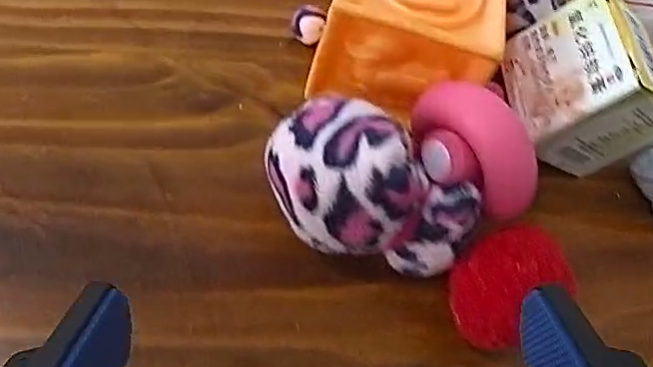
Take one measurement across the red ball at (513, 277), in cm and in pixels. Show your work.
Physical size ≈ 3.9 cm
Opposite edges: (457, 329), (555, 240)
Size in pixels = sqrt((555 - 457)^2 + (329 - 240)^2) = 132 px
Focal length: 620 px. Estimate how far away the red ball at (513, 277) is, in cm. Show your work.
Depth = focal length * physical size / size in pixels = 620 * 3.9 / 132 = 18.3 cm
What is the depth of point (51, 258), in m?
0.173
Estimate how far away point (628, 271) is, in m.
0.217
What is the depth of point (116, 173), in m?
0.193
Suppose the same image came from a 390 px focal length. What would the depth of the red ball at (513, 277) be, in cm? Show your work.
Depth = focal length * physical size / size in pixels = 390 * 3.9 / 132 = 11.5 cm
